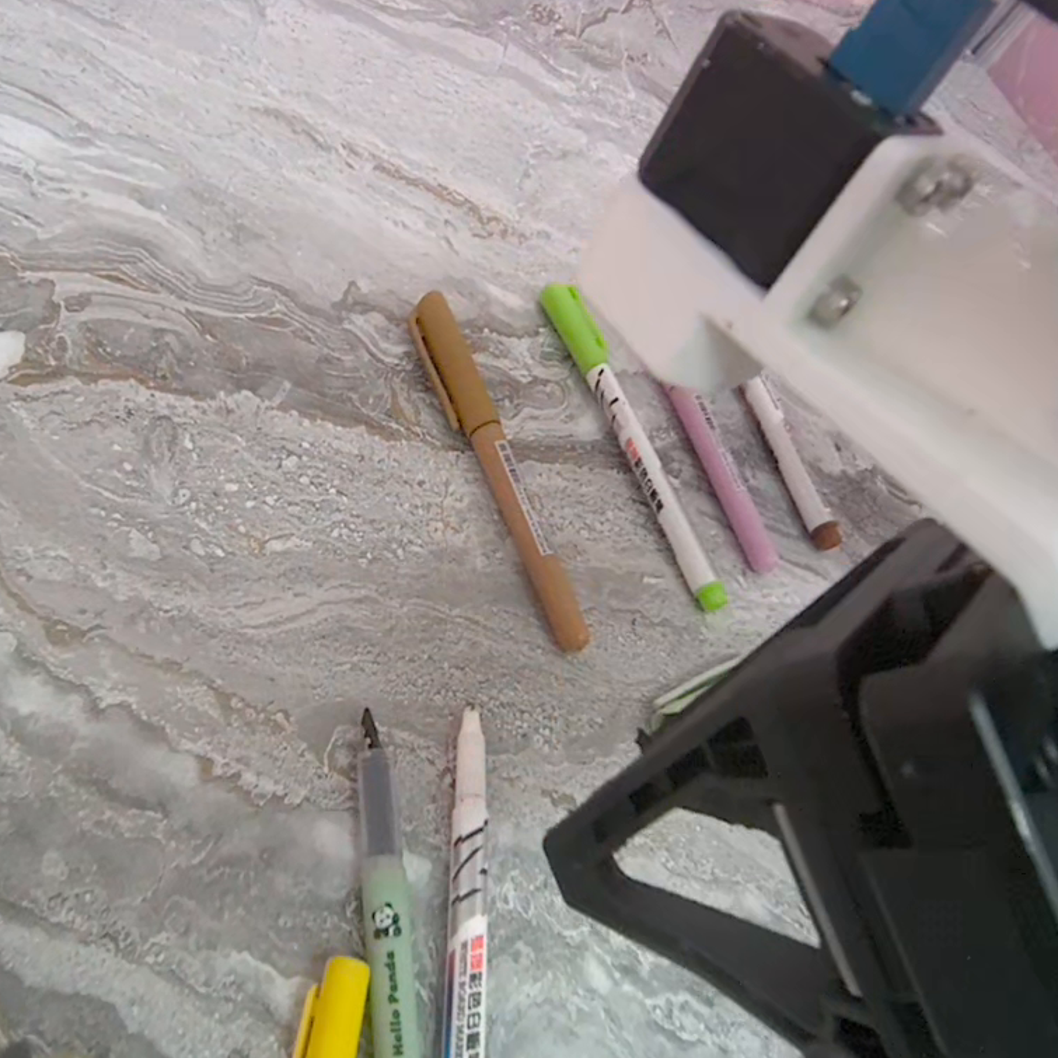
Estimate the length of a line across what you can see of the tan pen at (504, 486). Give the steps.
True size ~ 13.4 cm
Opposite edges: (420, 301), (579, 650)
Apparent size = sqrt((579 - 420)**2 + (650 - 301)**2) = 384 px
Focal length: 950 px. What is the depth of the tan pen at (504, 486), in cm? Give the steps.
Depth = focal length * true size / apparent size = 950 * 13.4 / 384 = 33.2 cm
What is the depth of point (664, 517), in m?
0.348
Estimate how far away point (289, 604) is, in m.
0.281
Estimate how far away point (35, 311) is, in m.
0.298
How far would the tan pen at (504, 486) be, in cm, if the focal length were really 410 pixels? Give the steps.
Depth = focal length * true size / apparent size = 410 * 13.4 / 384 = 14.3 cm
